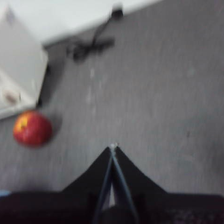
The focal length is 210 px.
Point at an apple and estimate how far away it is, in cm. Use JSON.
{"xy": [32, 128], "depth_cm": 42.1}
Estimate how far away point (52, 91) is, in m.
0.567
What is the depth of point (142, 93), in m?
0.450
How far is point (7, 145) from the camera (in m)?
0.502
